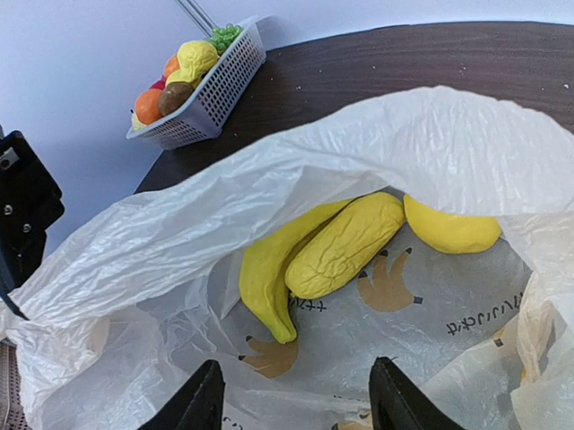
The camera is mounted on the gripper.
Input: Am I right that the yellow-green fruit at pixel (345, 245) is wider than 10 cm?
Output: No
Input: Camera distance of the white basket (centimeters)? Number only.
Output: 51.3
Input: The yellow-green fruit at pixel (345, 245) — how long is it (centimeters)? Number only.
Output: 12.0
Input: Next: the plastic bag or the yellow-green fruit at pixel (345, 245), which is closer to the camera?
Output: plastic bag
